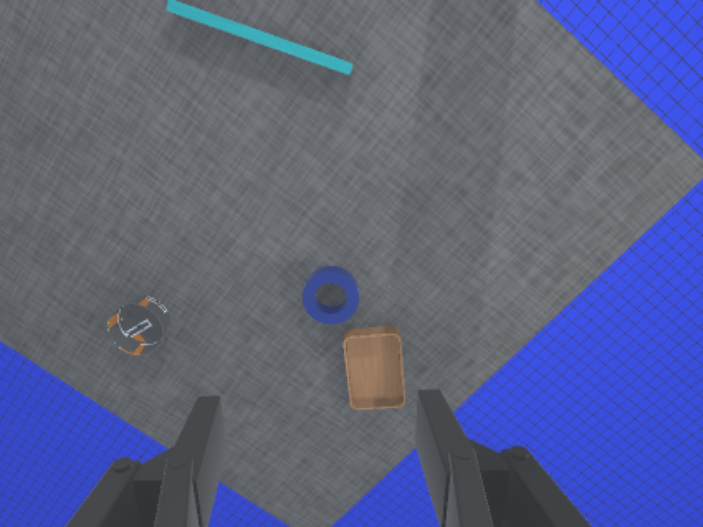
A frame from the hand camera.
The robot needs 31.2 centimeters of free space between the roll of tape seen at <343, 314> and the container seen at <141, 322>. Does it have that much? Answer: no
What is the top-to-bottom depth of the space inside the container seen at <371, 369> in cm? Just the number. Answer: 1.6
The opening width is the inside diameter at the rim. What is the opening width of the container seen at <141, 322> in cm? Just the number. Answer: 5.5
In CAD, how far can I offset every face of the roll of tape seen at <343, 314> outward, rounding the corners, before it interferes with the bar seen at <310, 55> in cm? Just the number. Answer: 17.2
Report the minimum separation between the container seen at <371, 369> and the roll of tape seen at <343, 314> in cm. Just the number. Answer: 1.7
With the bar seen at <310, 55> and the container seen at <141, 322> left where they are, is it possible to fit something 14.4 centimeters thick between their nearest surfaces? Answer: yes
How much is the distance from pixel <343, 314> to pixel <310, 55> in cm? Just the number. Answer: 23.3
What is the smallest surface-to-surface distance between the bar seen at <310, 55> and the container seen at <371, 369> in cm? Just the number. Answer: 23.8
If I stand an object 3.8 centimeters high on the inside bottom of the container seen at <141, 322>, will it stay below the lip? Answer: no
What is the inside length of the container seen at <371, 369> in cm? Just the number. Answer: 8.2
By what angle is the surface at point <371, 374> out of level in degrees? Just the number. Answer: 0
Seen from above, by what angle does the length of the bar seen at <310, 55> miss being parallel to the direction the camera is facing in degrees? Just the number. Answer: 73
